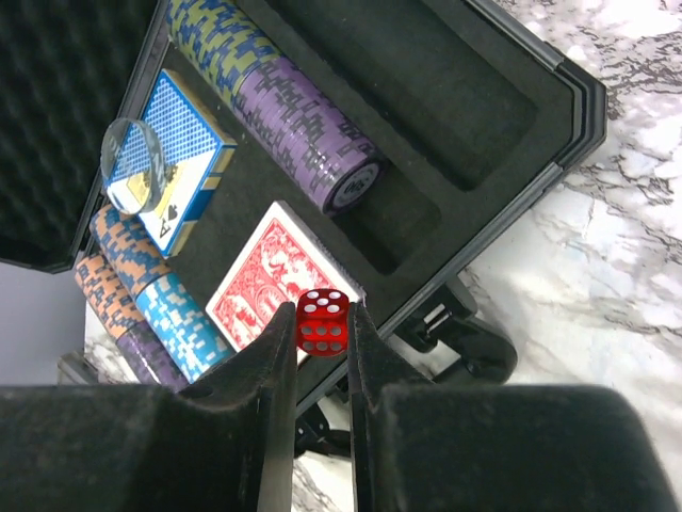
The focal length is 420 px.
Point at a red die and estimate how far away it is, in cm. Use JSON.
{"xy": [323, 308], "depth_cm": 14.1}
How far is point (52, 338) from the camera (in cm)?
49.7
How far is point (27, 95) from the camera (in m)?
0.265
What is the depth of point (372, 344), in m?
0.102
